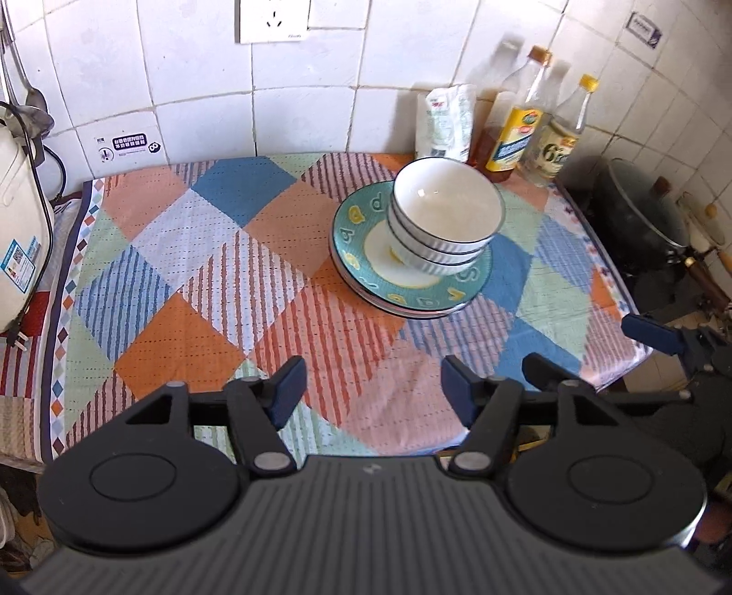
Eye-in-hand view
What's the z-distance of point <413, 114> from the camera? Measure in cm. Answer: about 51.1 centimetres
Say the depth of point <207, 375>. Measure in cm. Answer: about 33.0 centimetres
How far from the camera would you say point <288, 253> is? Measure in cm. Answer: about 42.9 centimetres
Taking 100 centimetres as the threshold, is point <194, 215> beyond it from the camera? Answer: nope
